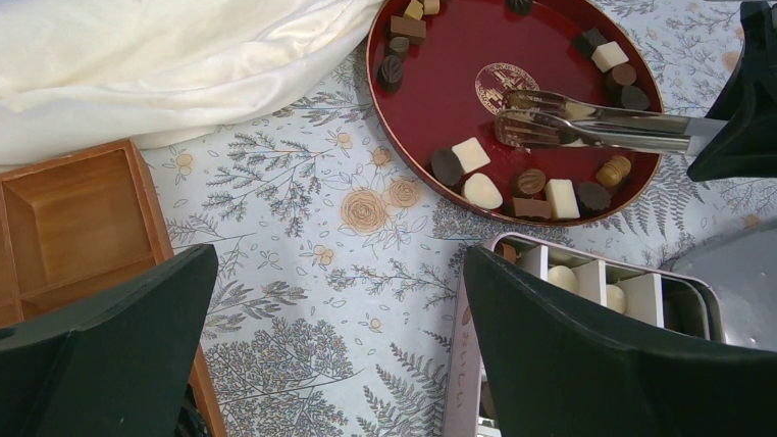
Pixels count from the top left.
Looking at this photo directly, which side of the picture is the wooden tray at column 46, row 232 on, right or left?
left
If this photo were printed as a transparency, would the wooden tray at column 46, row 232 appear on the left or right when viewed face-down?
right
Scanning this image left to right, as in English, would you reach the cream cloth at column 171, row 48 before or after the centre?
before
